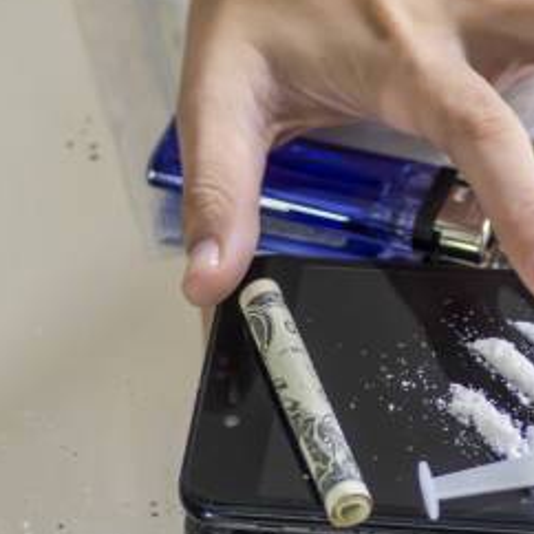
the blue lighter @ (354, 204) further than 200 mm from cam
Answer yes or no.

yes

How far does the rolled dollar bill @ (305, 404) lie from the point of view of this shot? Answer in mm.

493 mm

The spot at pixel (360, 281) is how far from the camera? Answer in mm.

518 mm

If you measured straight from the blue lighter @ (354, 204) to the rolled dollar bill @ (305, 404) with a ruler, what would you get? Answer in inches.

2.3 in

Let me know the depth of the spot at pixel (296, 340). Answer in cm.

50.6 cm

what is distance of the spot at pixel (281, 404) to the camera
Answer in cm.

49.7 cm

